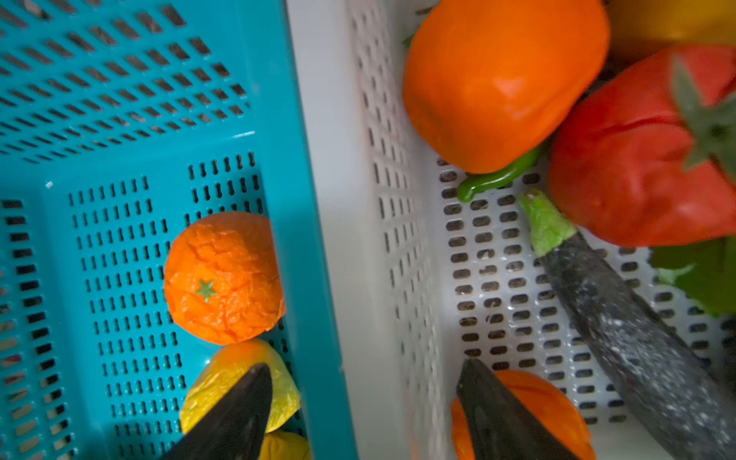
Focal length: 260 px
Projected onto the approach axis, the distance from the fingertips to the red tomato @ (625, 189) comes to 33mm.
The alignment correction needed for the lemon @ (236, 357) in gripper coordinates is 74mm left and 41mm down.
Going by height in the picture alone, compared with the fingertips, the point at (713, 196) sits higher.
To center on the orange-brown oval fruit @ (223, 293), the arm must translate left.
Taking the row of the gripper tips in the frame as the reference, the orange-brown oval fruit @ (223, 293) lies above it.
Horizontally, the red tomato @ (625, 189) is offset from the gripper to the right.
